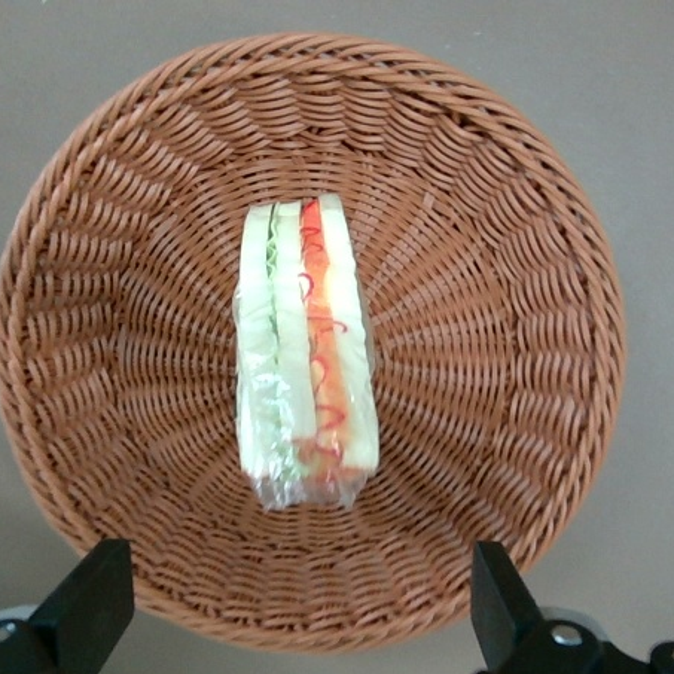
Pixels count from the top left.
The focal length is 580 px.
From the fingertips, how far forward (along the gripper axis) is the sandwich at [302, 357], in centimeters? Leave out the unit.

6.3

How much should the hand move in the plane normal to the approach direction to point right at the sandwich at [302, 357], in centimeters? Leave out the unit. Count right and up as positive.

-0.5, 4.5

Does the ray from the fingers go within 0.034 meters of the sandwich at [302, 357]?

no

